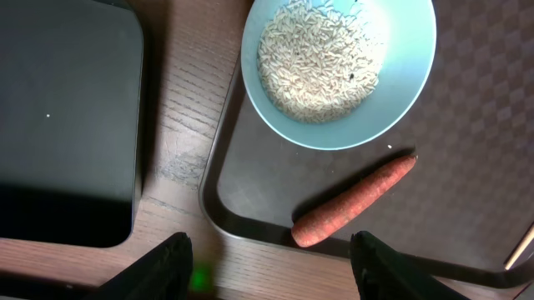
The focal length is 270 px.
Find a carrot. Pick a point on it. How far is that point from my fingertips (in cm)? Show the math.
Where the fingertips would meet: at (266, 246), depth ≈ 9.5 cm
Carrot: at (321, 222), depth ≈ 24.2 cm
Ahead = object depth - fingertip depth = 24.2 - 9.5 = 14.7 cm
Right of the fingertips ≈ 4.8 cm
Down from the fingertips ≈ 3.0 cm
Distance = √(ahead² + right² + down²) = √(14.7² + 4.8² + 3.0²) = 15.8 cm
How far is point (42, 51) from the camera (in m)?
0.190
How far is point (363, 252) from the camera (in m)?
0.085
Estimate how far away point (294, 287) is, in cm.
31.2
